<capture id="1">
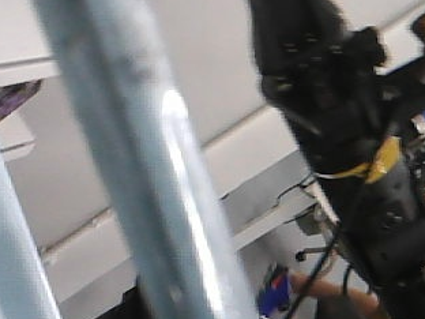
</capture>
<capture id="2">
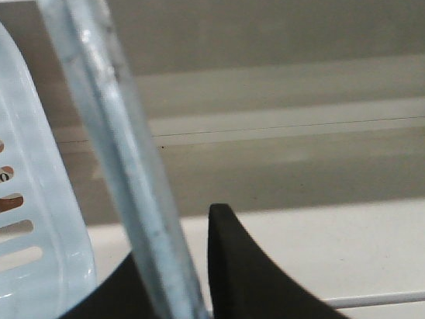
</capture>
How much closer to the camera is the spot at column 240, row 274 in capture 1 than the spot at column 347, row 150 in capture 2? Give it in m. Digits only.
0.542
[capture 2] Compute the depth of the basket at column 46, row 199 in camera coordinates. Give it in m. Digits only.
0.223
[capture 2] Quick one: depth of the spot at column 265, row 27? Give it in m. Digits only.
0.502
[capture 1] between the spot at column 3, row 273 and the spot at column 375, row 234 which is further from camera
spot at column 375, row 234
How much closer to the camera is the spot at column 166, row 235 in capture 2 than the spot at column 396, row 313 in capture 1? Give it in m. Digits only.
0.406
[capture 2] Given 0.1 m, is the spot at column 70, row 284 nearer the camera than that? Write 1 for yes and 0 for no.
0
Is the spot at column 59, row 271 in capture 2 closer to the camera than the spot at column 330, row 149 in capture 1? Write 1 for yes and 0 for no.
1
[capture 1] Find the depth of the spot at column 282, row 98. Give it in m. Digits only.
0.370
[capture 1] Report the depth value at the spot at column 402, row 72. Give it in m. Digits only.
0.373
